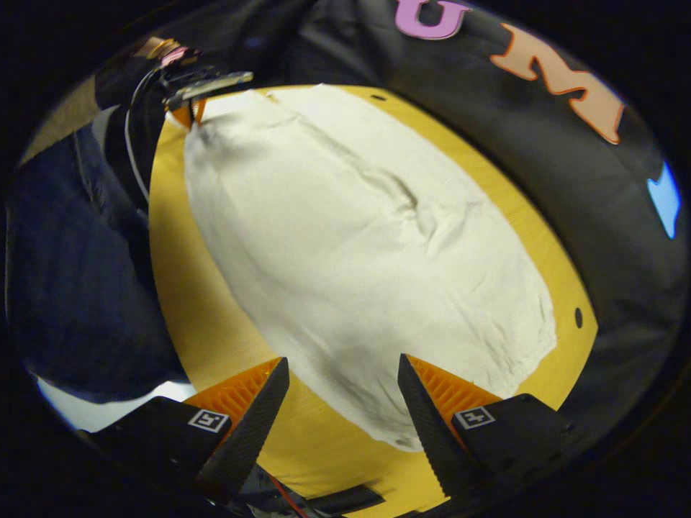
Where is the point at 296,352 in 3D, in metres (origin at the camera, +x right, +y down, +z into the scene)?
(-0.044, 0.095, 0.190)

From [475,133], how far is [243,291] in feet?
2.216

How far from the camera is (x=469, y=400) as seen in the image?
7.8 cm

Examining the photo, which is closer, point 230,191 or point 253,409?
point 253,409

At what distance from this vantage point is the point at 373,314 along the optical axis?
21.6 centimetres

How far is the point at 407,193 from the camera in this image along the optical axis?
0.971ft

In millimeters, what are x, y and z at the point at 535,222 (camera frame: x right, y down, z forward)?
(433, -97, 390)

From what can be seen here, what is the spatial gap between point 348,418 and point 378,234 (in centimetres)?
22.1

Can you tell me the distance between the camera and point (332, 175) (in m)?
0.310

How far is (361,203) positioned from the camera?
28.3 cm

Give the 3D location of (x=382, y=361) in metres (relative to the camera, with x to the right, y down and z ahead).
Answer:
(0.034, 0.107, 0.193)

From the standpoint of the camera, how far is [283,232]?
0.814 feet

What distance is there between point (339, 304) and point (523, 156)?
581mm

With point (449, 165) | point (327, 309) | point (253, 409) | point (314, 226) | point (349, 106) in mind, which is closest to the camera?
point (253, 409)

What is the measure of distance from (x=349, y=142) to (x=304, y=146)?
0.079m

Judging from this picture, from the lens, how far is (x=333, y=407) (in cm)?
16.8

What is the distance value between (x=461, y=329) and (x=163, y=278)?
1.107ft

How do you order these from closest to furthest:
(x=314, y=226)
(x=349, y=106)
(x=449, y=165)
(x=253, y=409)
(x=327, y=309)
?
(x=253, y=409) → (x=327, y=309) → (x=314, y=226) → (x=449, y=165) → (x=349, y=106)

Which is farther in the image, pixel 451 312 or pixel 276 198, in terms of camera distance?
pixel 276 198

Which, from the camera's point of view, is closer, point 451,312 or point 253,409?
point 253,409

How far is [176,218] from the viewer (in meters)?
0.246

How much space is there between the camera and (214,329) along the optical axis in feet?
0.618

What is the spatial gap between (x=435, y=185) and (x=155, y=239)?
418 mm
